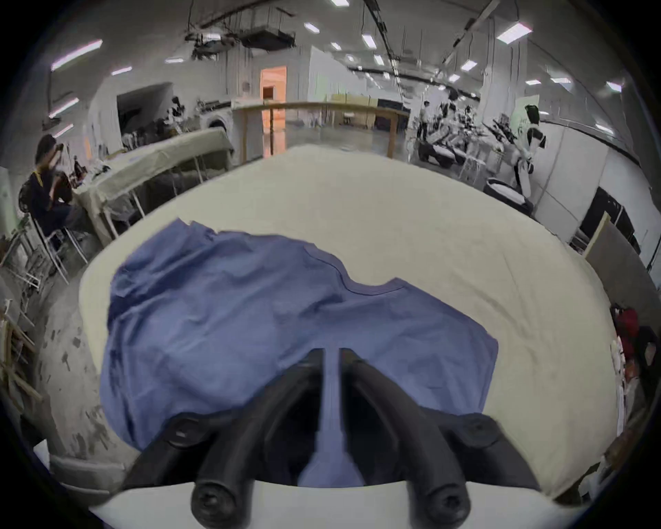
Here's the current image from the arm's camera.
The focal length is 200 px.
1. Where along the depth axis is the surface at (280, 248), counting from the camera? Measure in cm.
Estimated at 26.8 cm.
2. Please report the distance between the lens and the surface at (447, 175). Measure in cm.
257.4 cm or so.
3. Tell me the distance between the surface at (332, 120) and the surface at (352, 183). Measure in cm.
Looks like 692.3 cm.
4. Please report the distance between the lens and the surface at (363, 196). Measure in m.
Roughly 0.457 m from the viewpoint.
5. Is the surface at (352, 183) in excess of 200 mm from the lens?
yes
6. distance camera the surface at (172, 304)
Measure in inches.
Its depth is about 7.5 in.
